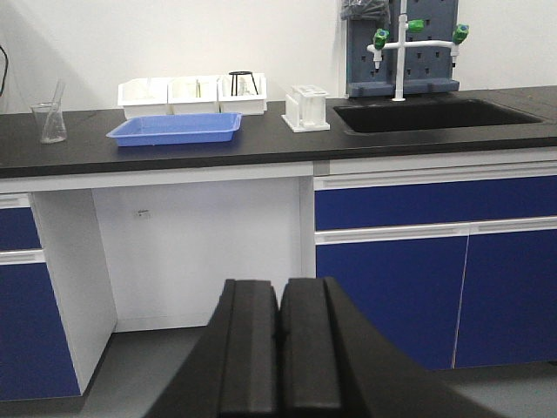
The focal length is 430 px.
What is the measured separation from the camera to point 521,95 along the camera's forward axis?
5.044 feet

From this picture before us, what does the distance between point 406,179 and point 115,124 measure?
89.7 cm

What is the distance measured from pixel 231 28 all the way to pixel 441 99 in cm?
79.2

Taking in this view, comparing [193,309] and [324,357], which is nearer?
[324,357]

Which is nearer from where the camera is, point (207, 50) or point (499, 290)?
point (499, 290)

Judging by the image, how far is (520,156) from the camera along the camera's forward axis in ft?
3.39

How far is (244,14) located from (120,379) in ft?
4.30

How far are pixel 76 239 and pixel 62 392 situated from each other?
0.43 m

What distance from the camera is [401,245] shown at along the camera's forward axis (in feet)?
3.60

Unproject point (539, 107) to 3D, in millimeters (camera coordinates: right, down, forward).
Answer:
(777, -264, 1311)

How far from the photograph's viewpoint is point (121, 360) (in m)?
1.48

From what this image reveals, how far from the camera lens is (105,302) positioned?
4.754 feet

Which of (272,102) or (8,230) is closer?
(8,230)

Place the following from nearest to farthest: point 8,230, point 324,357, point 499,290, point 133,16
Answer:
point 324,357 < point 8,230 < point 499,290 < point 133,16

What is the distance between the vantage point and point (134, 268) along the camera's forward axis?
1484 mm

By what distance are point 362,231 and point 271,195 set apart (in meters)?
0.42

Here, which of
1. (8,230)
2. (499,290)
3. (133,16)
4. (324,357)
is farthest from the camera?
(133,16)

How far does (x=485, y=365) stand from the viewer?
4.098ft

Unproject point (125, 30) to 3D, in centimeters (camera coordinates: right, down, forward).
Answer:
(-55.4, -59.5, 156.4)

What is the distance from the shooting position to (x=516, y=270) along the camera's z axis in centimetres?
114.5

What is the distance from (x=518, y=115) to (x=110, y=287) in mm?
1400

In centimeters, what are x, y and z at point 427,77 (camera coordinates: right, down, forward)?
(55.9, -44.8, 164.6)

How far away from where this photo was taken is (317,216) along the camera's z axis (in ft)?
3.48
